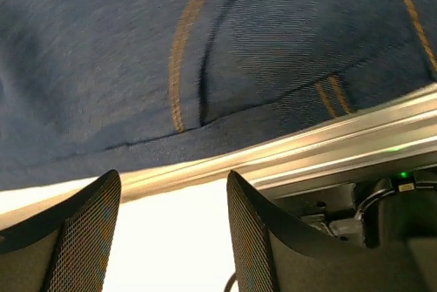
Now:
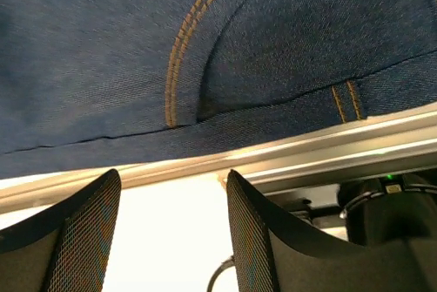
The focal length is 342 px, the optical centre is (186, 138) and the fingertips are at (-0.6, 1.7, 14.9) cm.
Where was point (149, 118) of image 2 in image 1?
[159, 123]
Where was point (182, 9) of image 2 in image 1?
[173, 22]
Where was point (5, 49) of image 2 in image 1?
[36, 68]
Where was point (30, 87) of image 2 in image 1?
[59, 101]
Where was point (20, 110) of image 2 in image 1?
[52, 121]
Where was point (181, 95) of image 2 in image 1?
[184, 100]
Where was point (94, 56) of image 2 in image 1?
[108, 70]
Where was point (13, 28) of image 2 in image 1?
[41, 50]
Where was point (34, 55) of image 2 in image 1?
[59, 72]
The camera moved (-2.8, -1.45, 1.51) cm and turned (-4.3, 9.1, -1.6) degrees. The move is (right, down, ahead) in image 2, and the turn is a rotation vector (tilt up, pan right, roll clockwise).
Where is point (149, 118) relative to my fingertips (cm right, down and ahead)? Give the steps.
Same point in image 1: (159, 123)
Lens distortion: small
Corrected for the turn = (159, 123) rotated by (4.3, -9.1, 1.6) degrees = (104, 95)
Disparity in x = 104 − 149 = -45 px
Pixels from centre = 104 − 186 = -82 px
Depth = (focal length × move right − pixels from centre × move ahead) / disparity = (342 × (-2.8) − (-82) × 1.51) / (-45) = (-957.6 − (-123.82)) / (-45) = -833.78 / (-45) = 18.5 cm
Right of the camera = (x − centre x) × depth / focal length = (149 − 186) × 18.5 / 342 = -2.0 cm
Down from the camera = (y − centre y) × depth / focal length = (118 − 138) × 18.5 / 342 = -1.1 cm
From the fingertips = (right, down, depth) − fingertips = (-2.0, -1.1, 18.5) − (-0.6, 1.7, 14.9) = (-1.4, -2.8, 3.6) cm
Between the fingers? no
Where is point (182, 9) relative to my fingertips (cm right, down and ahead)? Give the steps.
Same point in image 1: (173, 22)
Lens distortion: small
Corrected for the turn = (173, 22) rotated by (4.3, -9.1, 1.6) degrees = (120, -11)
Disparity in x = 120 − 182 = -62 px
Pixels from centre = 120 − 186 = -66 px
Depth = (focal length × move right − pixels from centre × move ahead) / disparity = (342 × (-2.8) − (-66) × 1.51) / (-62) = (-957.6 − (-99.66)) / (-62) = -857.94 / (-62) = 13.8 cm
Right of the camera = (x − centre x) × depth / focal length = (182 − 186) × 13.8 / 342 = -0.2 cm
Down from the camera = (y − centre y) × depth / focal length = (9 − 138) × 13.8 / 342 = -5.2 cm
From the fingertips = (right, down, depth) − fingertips = (-0.2, -5.2, 13.8) − (-0.6, 1.7, 14.9) = (0.4, -6.9, -1.1) cm
Between the fingers? no
